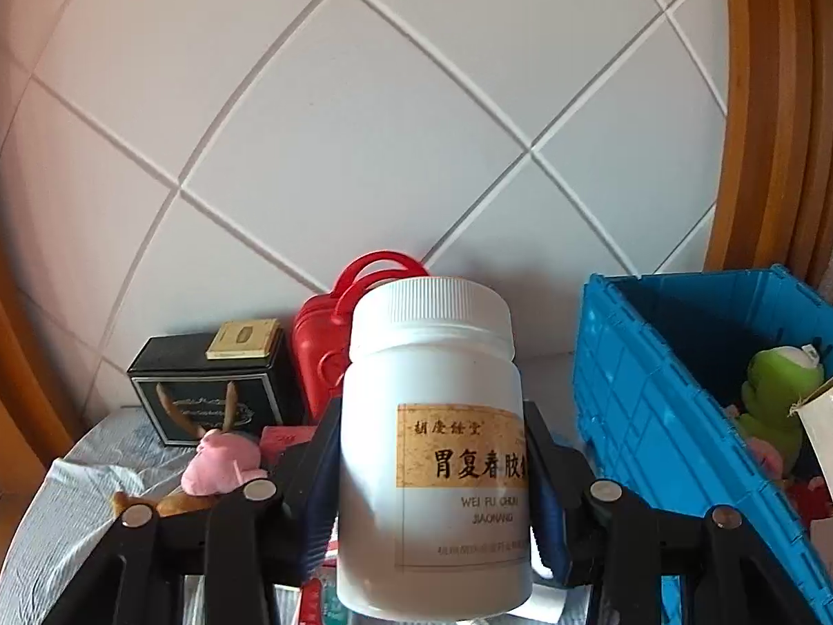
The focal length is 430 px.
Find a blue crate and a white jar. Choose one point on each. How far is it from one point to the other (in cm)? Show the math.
Blue crate: pixel (664, 350), depth: about 38.7 cm
White jar: pixel (435, 474), depth: about 8.4 cm
Offset across the image: about 24.2 cm
Depth offset = 38.7 - 8.4 = 30.3 cm
Distance = sqrt(offset across the image^2 + depth offset^2) = sqrt(24.2^2 + 30.3^2) = 38.8 cm
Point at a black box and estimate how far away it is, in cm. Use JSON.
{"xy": [178, 365], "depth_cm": 59.9}
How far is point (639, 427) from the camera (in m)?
0.408
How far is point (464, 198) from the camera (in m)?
0.707
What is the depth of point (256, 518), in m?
0.068
